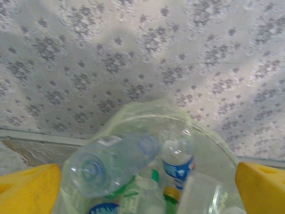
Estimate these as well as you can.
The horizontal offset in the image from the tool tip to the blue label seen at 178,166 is 5.1 cm right.
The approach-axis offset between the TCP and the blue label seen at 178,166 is 14.6 cm.
